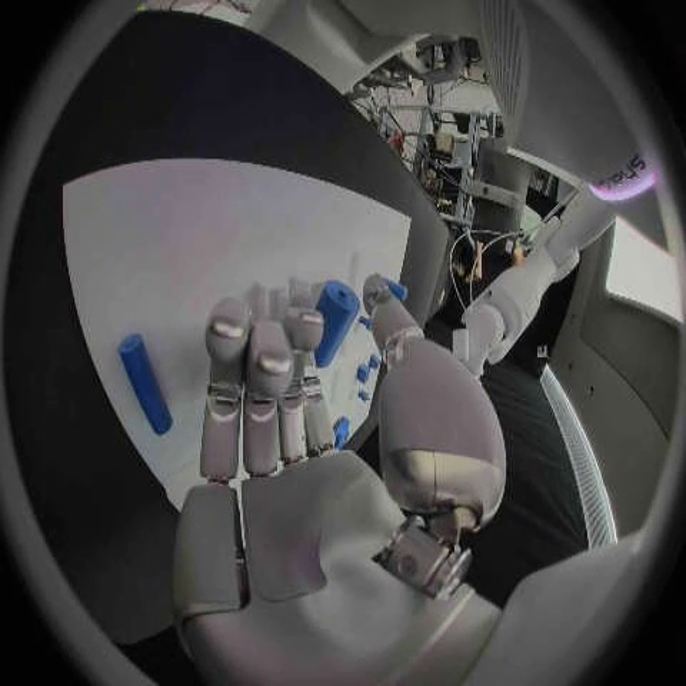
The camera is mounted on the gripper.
distance camera to the blue cylinder near 336,320: 155 mm
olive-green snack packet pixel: no olive-green snack packet in view
